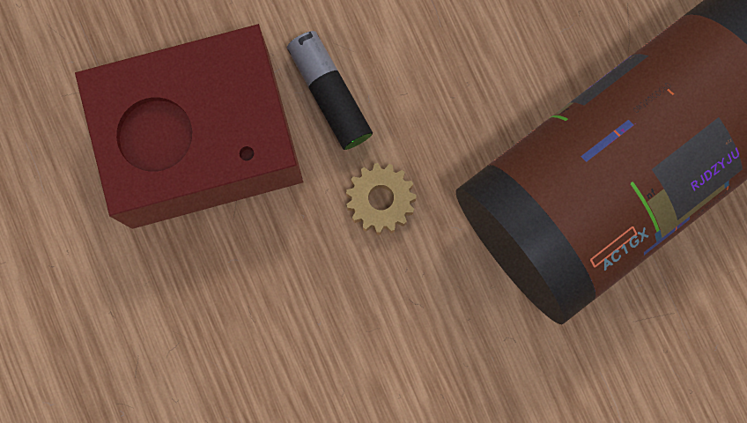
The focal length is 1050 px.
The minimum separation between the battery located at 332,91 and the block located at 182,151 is 0.8 centimeters.
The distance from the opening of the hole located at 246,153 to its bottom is 0.6 centimeters.
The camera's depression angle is 82°.
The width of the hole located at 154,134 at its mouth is 2.9 centimeters.
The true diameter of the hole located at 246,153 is 0.6 centimeters.
